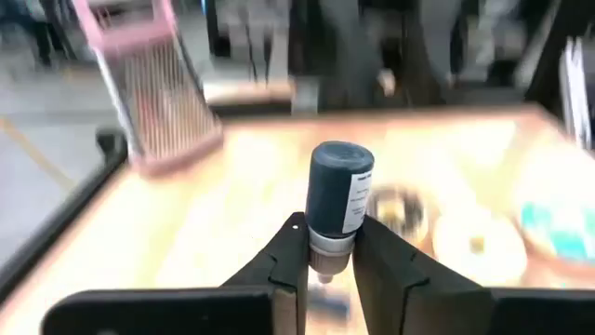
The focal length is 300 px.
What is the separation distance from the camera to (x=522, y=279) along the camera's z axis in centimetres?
29.0

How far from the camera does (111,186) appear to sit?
1.541 ft

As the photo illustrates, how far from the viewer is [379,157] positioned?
46.0cm

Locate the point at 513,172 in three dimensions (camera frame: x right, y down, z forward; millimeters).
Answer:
(291, 3, 406)

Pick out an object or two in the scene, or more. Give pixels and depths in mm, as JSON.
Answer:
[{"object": "small dark blue bottle", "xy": [339, 187], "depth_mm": 81}]

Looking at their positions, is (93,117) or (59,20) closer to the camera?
(93,117)

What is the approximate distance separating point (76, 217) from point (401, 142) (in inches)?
19.50

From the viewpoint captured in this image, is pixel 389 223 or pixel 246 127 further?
pixel 246 127

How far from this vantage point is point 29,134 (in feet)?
8.216

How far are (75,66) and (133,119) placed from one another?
4.418 metres

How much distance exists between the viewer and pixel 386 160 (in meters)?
0.454

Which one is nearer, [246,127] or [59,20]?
[246,127]

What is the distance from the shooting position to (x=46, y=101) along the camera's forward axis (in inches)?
119.59

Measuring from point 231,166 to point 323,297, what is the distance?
0.264m

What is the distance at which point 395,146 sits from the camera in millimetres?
480

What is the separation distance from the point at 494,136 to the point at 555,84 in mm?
147

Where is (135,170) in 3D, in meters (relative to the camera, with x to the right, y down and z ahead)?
(-0.272, 0.000, 0.496)

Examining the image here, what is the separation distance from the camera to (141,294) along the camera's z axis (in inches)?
1.39
